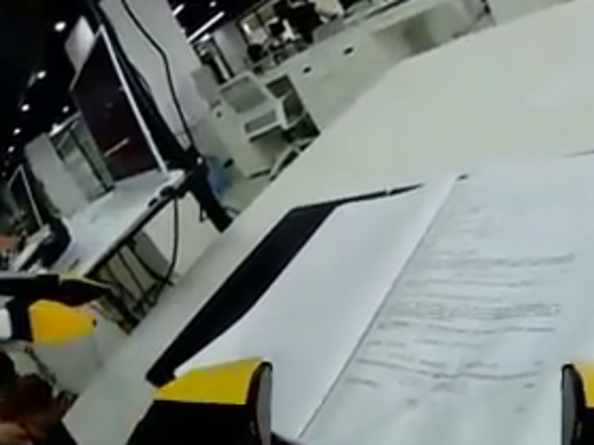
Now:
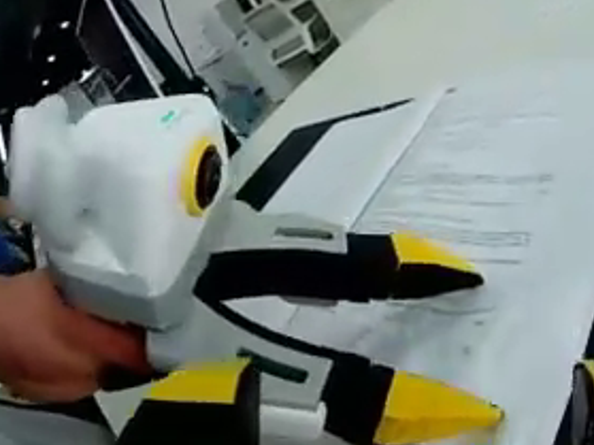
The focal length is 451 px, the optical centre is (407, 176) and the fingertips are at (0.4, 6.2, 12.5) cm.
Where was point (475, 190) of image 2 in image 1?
[502, 272]
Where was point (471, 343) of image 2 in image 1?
[523, 404]
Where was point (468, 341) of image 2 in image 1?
[520, 402]
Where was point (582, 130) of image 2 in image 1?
out of view
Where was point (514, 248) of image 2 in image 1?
[545, 317]
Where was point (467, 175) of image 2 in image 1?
[492, 259]
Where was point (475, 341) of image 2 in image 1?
[527, 402]
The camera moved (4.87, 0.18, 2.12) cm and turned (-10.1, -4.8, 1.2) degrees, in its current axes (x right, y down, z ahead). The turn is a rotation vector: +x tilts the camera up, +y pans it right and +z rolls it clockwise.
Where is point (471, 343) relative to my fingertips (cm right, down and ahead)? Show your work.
Same point in image 1: (523, 404)
Lens distortion: too large to triangulate
Estimated depth ≈ 19.1 cm
Right of the camera ≈ 2.9 cm
Down from the camera ≈ 7.5 cm
Offset = (right, down, depth) - fingertips = (2.9, 7.5, 19.1) - (0.4, 6.2, 12.5) = (2.5, 1.3, 6.6) cm
Would closing now pinch that exact spot? no
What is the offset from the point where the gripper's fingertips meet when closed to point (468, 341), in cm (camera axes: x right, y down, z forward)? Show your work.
Same point in image 1: (520, 402)
Lens distortion: too large to triangulate
Estimated depth ≈ 19.4 cm
Right of the camera ≈ 2.8 cm
Down from the camera ≈ 7.5 cm
Offset = (right, down, depth) - fingertips = (2.8, 7.5, 19.4) - (0.4, 6.2, 12.5) = (2.4, 1.3, 6.9) cm
Would closing now pinch that exact spot? no
